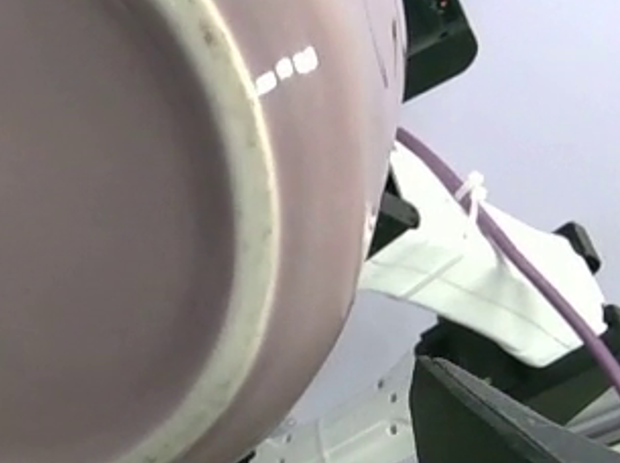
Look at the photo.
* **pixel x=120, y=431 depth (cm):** 7.6
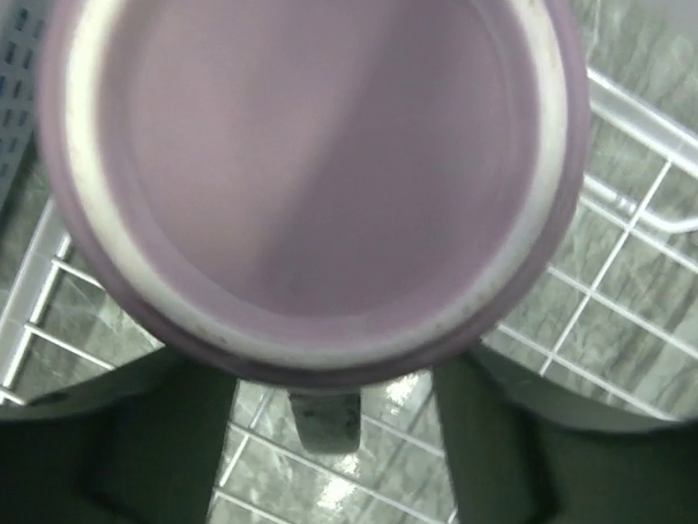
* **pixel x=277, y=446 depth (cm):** 21.2
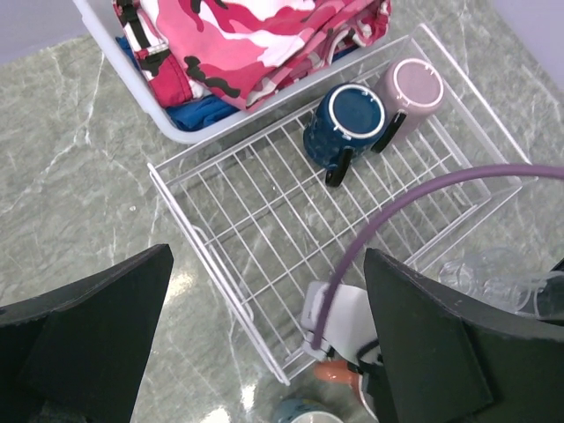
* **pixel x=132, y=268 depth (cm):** 11.3
